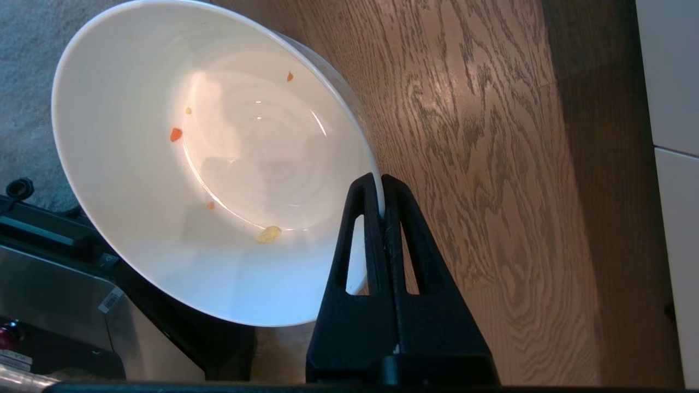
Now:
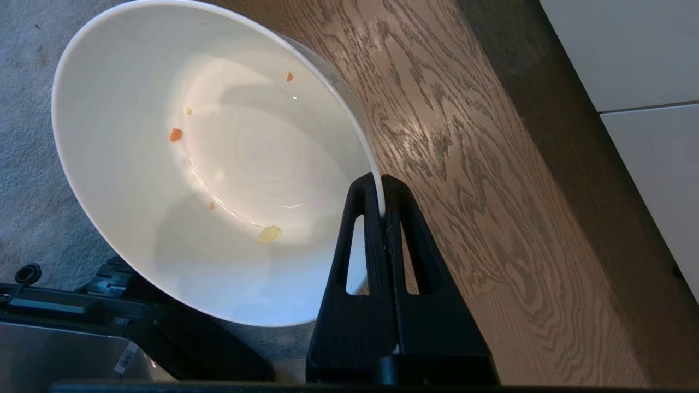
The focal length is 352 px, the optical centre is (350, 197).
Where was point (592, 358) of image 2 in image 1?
[558, 366]
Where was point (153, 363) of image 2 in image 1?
[139, 312]
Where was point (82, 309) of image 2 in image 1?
[71, 241]
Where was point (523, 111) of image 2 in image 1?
[570, 117]
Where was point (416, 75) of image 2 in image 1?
[465, 51]
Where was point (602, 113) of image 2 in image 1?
[657, 147]
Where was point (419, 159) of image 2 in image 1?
[444, 144]
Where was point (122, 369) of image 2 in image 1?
[106, 309]
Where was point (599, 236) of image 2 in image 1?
[604, 260]
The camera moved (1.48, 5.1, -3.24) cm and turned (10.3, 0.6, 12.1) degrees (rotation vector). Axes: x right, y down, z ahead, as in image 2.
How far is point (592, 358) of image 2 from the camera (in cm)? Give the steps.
Match in image 1: (558, 366)
Lens distortion: small
Corrected for the turn = (558, 366) rotated by (-10.3, -0.6, -12.1) degrees = (614, 396)
Disparity in y = 396 - 358 = 38 px
Pixels from centre = 396 - 197 = 199 px
Depth = (focal length × move down - pixels from centre × move ahead) / disparity = (352 × 5.1 - 199 × (-3.24)) / 38 = (1795.2 - (-644.76)) / 38 = 2439.96 / 38 = 64.2 cm
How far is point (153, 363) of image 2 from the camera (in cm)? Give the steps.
Match in image 1: (139, 312)
Lens distortion: small
Corrected for the turn = (139, 312) rotated by (-10.3, -0.6, -12.1) degrees = (153, 436)
Disparity in y = 436 - 363 = 73 px
Pixels from centre = 436 - 197 = 239 px
Depth = (focal length × move down - pixels from centre × move ahead) / disparity = (352 × 5.1 - 239 × (-3.24)) / 73 = (1795.2 - (-774.36)) / 73 = 2569.56 / 73 = 35.2 cm
